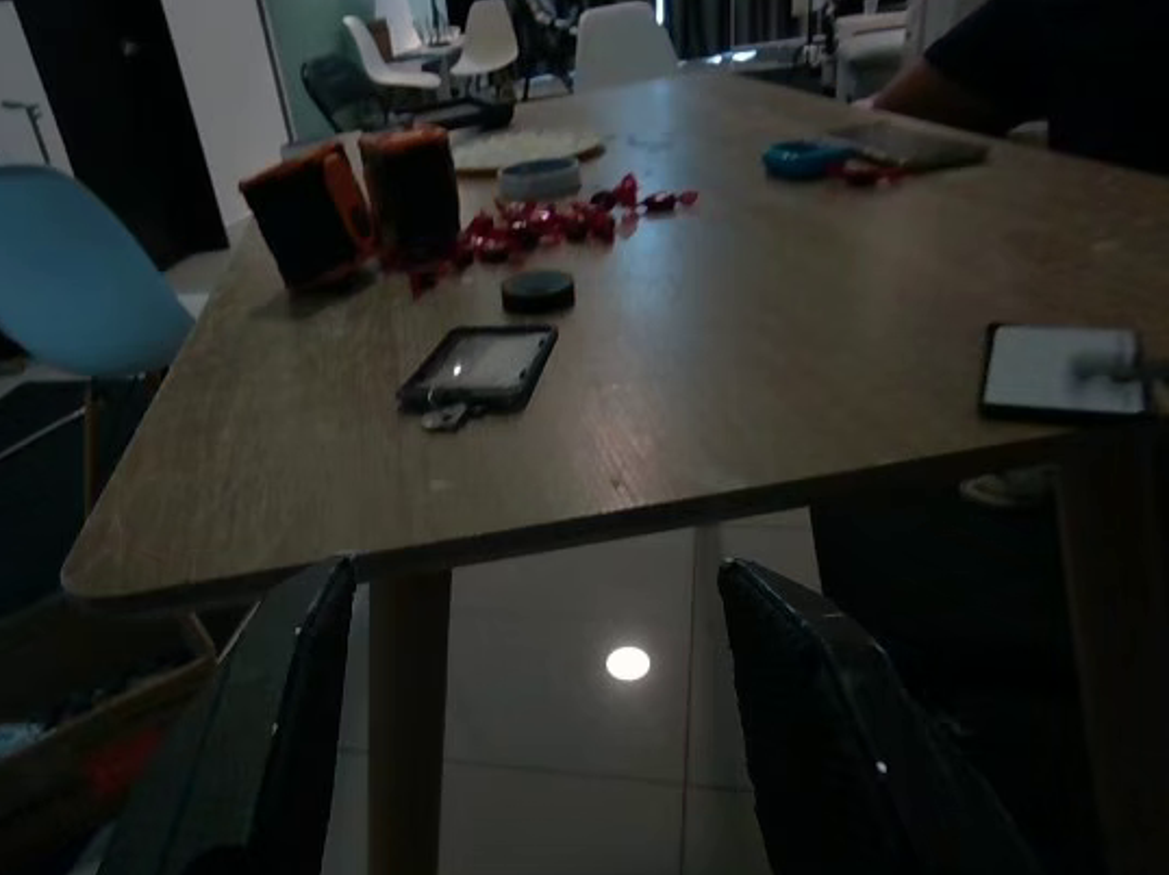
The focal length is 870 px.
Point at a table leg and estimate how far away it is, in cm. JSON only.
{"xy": [403, 676], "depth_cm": 52.8}
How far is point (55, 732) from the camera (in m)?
1.103
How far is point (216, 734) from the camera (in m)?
0.075
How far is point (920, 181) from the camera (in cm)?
68.2
